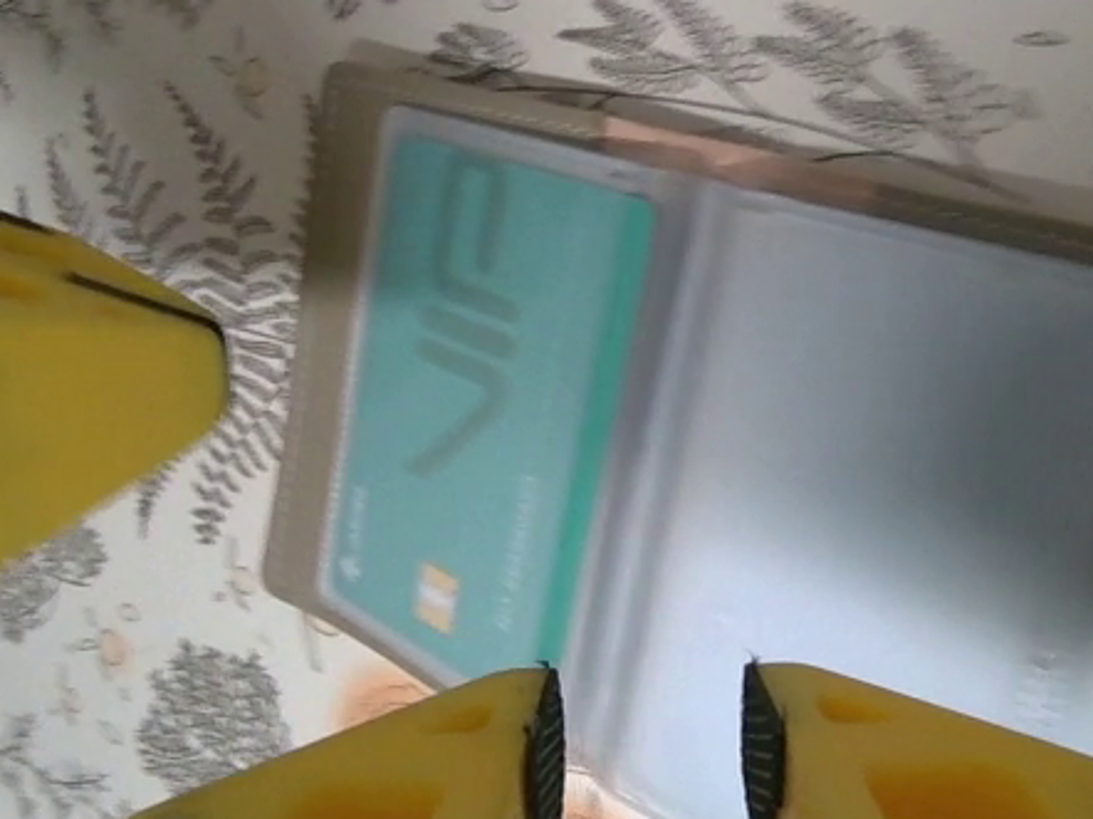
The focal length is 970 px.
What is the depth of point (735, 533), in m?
0.14
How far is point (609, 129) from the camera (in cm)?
14.7
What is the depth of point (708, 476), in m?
0.14
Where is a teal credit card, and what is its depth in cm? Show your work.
Position in the image: (500, 305)
Edges: (435, 665), (524, 163)
Apparent size = √((524 - 435)² + (665 - 163)²) = 510 px
Actual size ≈ 8.8 cm
Distance from the camera = focal length · actual size / apparent size = 970 · 8.8 / 510 = 16.7 cm
